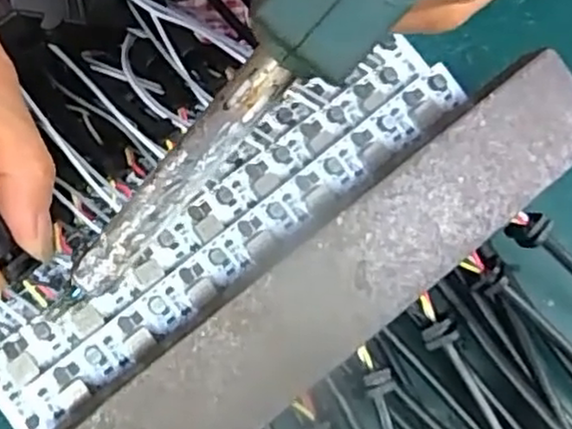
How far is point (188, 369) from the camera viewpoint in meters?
0.196

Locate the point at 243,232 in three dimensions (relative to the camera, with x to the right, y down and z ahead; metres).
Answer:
(-0.015, 0.005, 0.227)

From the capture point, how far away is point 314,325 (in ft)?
0.684

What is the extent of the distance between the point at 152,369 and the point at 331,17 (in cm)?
10.7

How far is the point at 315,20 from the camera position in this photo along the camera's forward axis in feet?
0.504

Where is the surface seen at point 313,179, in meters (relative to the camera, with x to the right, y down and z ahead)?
(0.008, -0.012, 0.234)

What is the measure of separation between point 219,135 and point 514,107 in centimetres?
10.8

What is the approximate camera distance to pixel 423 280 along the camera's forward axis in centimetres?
22.1

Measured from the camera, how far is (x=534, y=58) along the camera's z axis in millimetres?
236

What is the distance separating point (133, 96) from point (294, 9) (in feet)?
0.370

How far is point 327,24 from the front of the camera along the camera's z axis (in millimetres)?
155

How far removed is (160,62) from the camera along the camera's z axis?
25.1 cm

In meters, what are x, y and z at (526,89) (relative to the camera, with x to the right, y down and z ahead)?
(0.074, -0.040, 0.234)

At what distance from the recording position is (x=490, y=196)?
22.9 centimetres

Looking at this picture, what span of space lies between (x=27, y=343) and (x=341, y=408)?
0.101m

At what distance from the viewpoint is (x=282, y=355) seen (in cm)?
20.4
